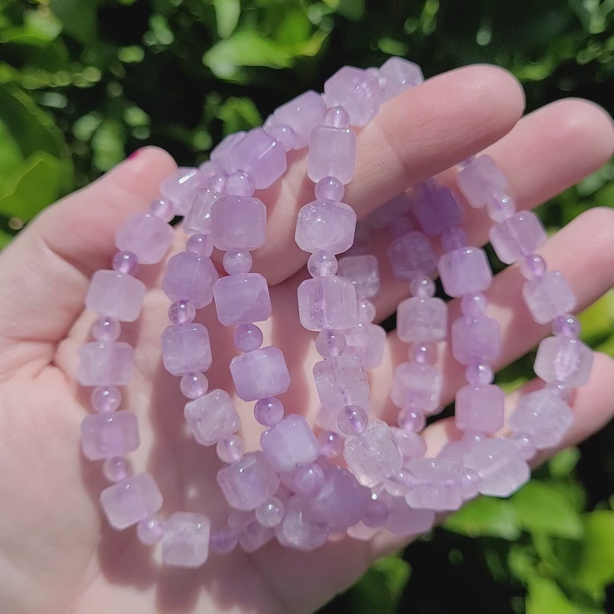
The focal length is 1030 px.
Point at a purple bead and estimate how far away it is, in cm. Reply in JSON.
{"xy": [259, 374], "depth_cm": 15.6}
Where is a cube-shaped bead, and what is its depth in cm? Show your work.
Position in the image: (372, 454)
Opposite edges: (366, 485), (379, 420)
Span in the image = sqrt((379 - 366)^2 + (485 - 420)^2) = 66 px
True span ≈ 1.0 cm
Distance from the camera = focal length * true span / span in the image = 1030 * 1.0 / 66 = 15.6 cm
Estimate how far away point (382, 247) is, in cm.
18.7
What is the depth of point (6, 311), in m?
0.165
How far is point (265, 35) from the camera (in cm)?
17.7
